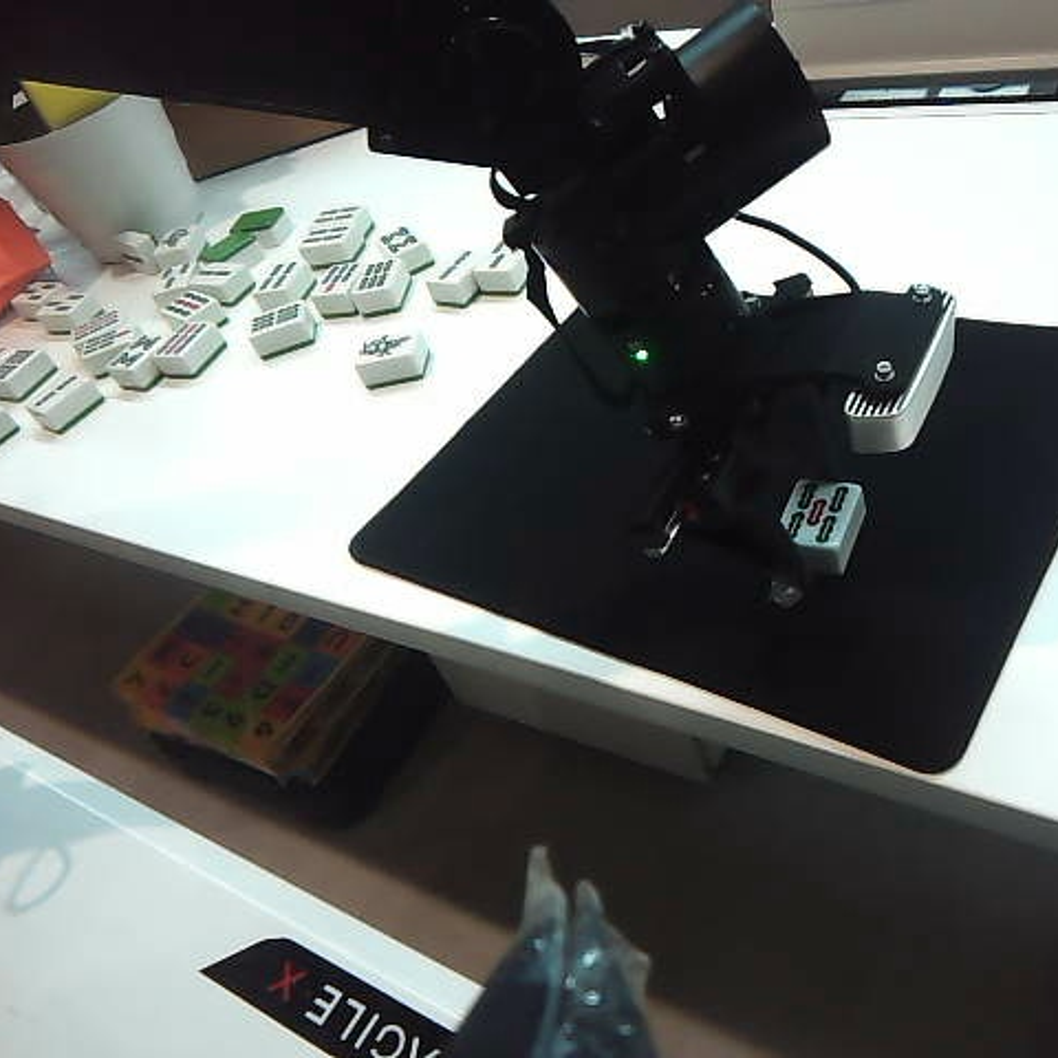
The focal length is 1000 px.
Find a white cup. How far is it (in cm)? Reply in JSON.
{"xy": [106, 157], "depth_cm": 90.6}
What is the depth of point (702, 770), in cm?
130.6
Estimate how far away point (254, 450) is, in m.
0.682
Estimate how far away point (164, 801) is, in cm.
151.4
